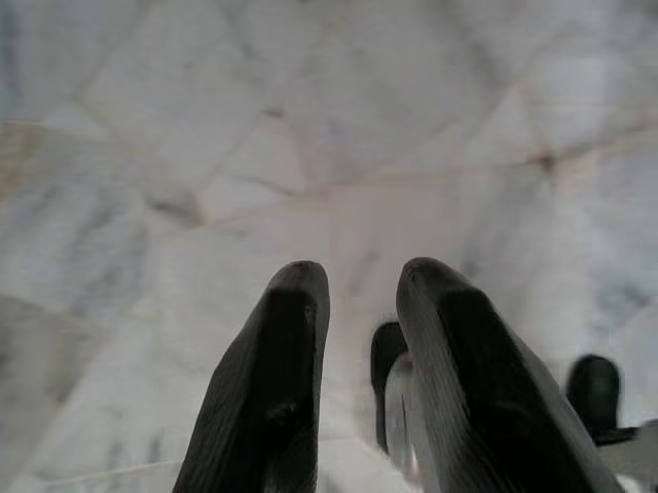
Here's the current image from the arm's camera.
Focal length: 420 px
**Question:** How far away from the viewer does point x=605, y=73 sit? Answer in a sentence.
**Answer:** Point x=605, y=73 sits 770 millimeters from the camera.

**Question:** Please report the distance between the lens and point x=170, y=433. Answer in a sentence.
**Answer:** The depth of point x=170, y=433 is 705 millimeters.

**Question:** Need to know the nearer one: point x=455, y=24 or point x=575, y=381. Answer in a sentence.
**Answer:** In the comparison between point x=455, y=24 and point x=575, y=381, the closer to the camera is point x=575, y=381.

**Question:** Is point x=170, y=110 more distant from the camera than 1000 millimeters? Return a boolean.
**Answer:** False

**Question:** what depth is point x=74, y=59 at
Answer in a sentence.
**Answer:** The estimated depth of point x=74, y=59 from the camera is 863 millimeters.

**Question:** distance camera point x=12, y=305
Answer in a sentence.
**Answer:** The distance between the lens and point x=12, y=305 is 827 millimeters.

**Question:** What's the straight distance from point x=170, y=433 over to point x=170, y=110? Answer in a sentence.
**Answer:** Taking depth into account, point x=170, y=433 and point x=170, y=110 are 614 millimeters apart.

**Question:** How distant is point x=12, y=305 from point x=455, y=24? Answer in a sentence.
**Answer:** The straight-line distance between point x=455, y=24 and point x=12, y=305 is 1044 millimeters.

